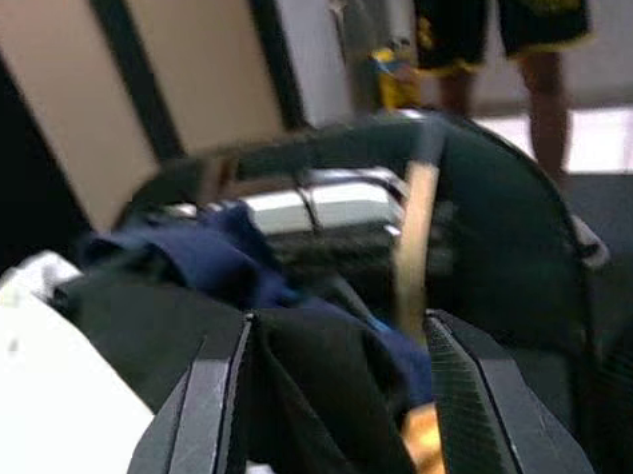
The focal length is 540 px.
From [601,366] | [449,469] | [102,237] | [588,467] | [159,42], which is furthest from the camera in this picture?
[159,42]

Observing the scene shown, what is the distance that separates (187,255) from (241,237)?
8.8cm

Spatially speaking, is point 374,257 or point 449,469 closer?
point 449,469

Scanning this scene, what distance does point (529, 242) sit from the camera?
37.6cm

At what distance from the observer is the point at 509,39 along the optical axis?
1.150m

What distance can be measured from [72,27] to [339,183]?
23.28 inches

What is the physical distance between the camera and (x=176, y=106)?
900 millimetres

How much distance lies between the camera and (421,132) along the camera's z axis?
0.391 m

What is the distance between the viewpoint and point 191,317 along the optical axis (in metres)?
0.139

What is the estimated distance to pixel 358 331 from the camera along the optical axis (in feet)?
0.434

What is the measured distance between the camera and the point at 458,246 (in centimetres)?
33.8

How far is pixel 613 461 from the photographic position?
0.462 meters

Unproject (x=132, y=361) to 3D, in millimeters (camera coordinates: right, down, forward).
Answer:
(-46, 31, 133)

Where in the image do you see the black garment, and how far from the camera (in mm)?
(315, 398), 112 mm

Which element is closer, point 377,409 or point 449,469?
point 449,469

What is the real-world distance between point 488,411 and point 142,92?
0.871m

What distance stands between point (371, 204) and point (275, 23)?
0.791m

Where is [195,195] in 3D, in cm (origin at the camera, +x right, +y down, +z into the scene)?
(-10.1, -3.5, 44.9)
